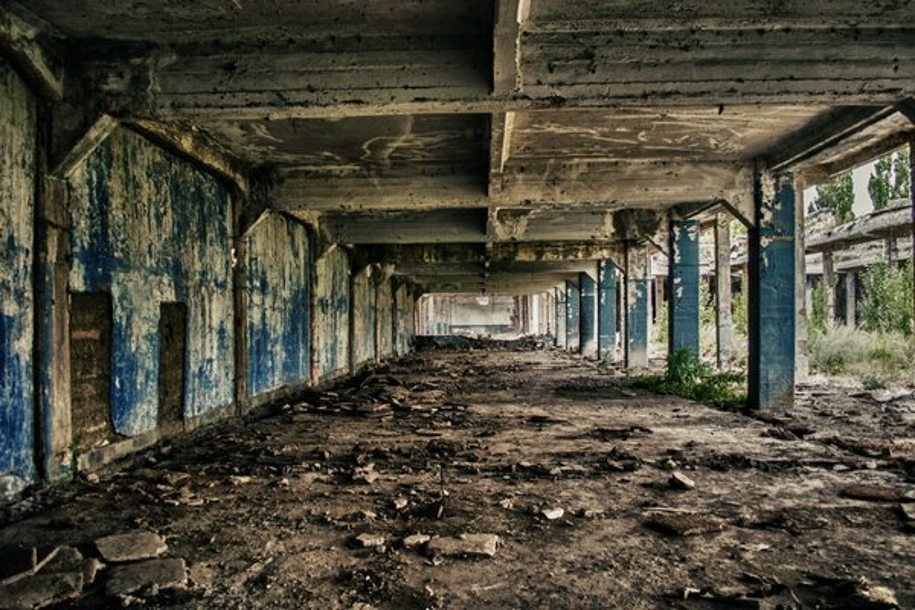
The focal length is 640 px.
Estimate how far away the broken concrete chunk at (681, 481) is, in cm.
521.9
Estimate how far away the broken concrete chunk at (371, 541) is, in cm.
391.8
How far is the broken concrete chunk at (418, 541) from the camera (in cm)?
391.4
